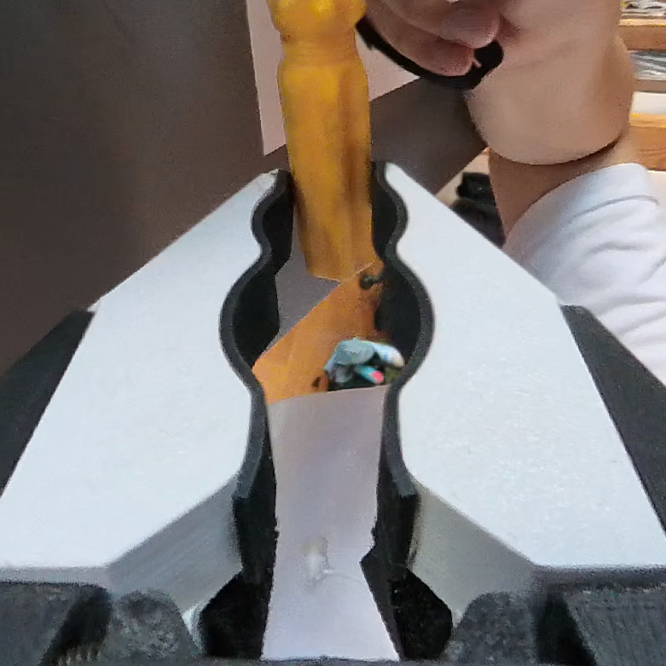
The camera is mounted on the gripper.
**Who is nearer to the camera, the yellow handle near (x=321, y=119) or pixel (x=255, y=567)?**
pixel (x=255, y=567)

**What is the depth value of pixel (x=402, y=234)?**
11.0 centimeters

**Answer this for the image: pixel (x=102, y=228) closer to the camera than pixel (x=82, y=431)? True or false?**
false

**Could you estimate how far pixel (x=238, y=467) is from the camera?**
7.6 centimeters

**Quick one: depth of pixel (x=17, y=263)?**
15.9 centimeters

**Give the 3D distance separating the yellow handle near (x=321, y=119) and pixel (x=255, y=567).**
7.6 centimeters

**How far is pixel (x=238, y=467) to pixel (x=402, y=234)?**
5.0 centimeters

